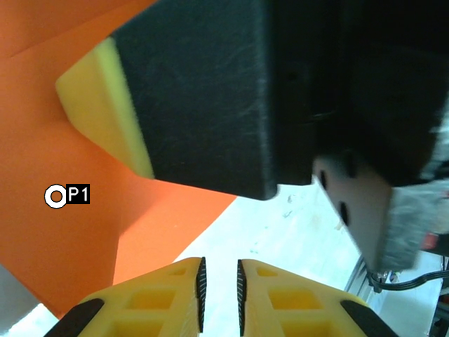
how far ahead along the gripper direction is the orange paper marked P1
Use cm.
The forward offset of the orange paper marked P1 from the gripper's fingertips along the approach axis is 0.9cm.
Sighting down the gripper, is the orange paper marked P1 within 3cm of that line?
Nope
